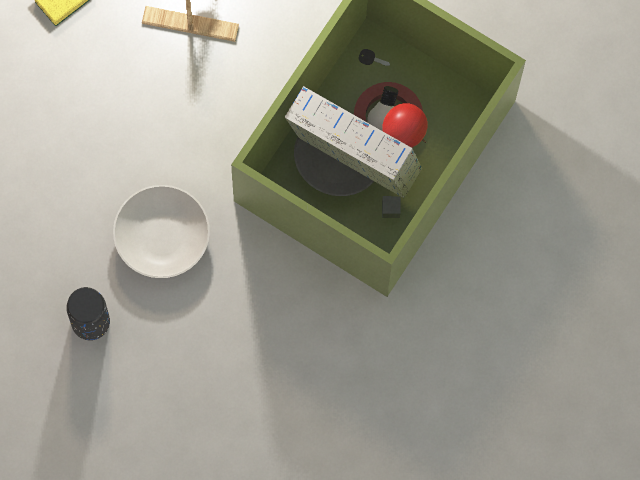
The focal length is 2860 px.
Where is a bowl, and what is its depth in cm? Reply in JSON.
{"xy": [161, 231], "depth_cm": 471.0}
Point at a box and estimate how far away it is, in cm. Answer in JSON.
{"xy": [354, 142], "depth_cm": 452.7}
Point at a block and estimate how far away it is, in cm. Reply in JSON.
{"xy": [391, 207], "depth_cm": 469.5}
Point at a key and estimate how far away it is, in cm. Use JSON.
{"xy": [370, 58], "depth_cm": 478.7}
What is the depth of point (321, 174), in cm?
470.4
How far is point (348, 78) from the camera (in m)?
4.780
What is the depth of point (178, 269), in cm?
467.5
